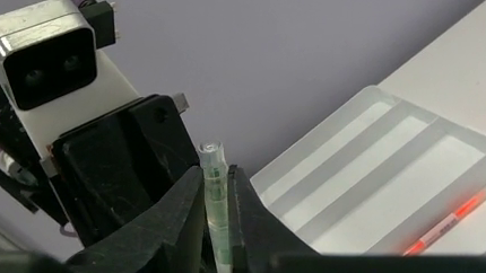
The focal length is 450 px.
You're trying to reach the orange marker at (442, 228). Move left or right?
right
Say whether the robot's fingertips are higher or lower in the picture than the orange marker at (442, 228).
higher
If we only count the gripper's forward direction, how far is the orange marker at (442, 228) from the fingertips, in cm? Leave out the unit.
14.5
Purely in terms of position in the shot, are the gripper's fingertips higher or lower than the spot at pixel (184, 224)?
higher
